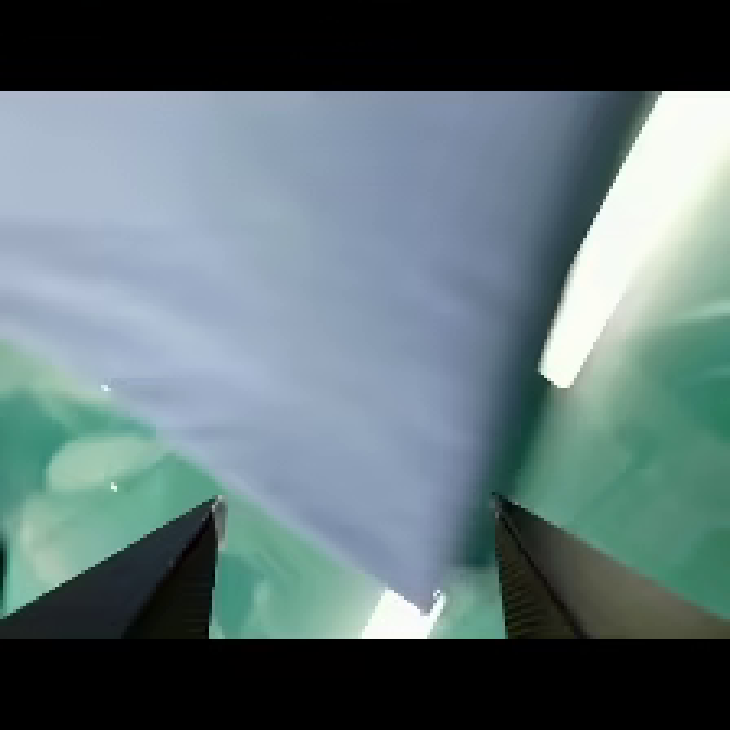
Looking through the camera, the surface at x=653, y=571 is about 19.7 centimeters away.
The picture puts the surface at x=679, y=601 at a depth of 11.8 centimeters.
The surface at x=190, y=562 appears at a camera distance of 14.0 centimeters.
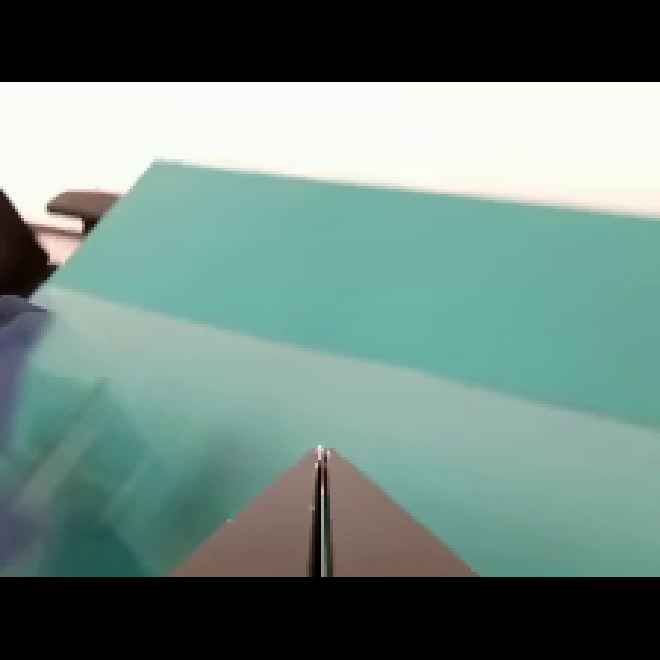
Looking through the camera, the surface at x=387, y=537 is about 11.8 centimeters away.
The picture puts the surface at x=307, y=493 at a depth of 13.8 centimeters.
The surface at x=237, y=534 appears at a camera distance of 11.7 centimeters.
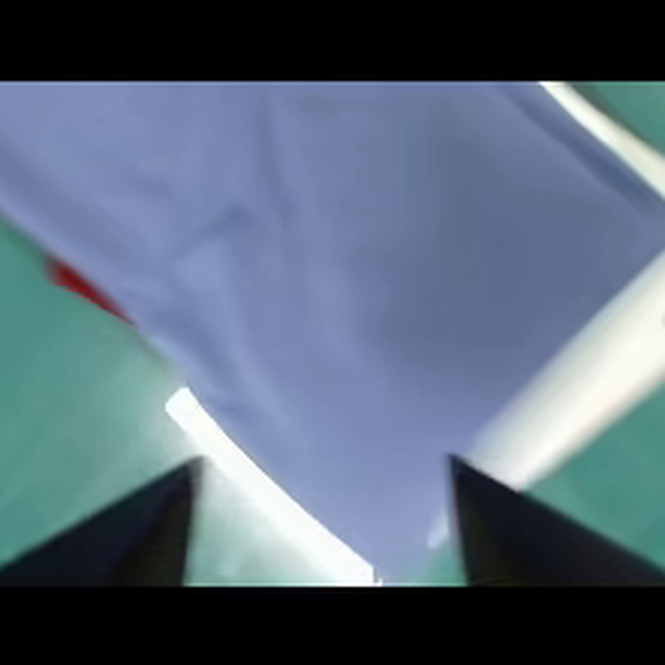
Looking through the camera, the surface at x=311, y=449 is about 39.3 centimeters away.
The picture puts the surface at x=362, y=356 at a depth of 37.9 centimeters.
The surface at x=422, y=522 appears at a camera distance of 39.1 centimeters.
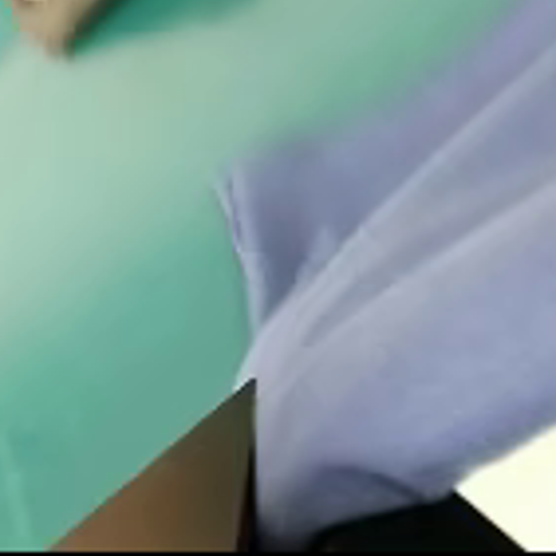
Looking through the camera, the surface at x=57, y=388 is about 49.0 centimeters away.
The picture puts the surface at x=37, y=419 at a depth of 49.4 centimeters.
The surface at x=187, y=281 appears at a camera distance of 46.0 centimeters.
